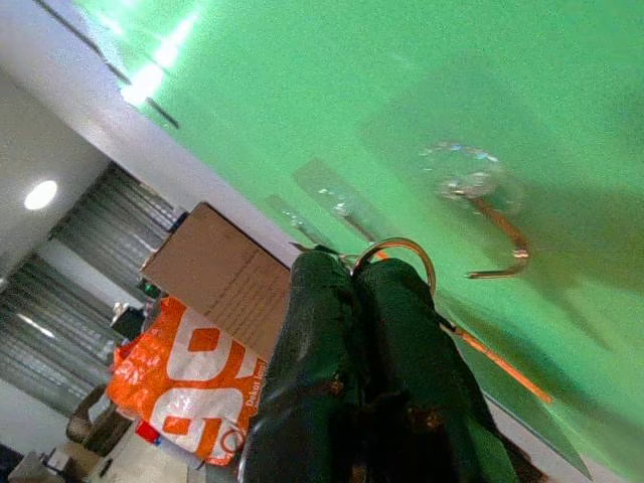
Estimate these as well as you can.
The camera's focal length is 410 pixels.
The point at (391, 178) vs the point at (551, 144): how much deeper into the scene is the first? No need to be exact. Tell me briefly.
Roughly 5 centimetres.
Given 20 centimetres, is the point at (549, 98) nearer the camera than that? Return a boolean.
True
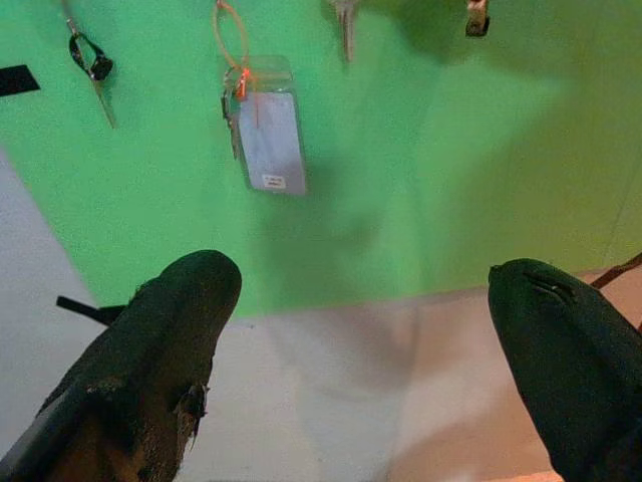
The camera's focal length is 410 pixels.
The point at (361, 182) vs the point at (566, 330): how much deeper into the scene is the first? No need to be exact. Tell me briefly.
Roughly 28 centimetres.
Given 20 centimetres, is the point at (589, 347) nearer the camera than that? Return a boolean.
True
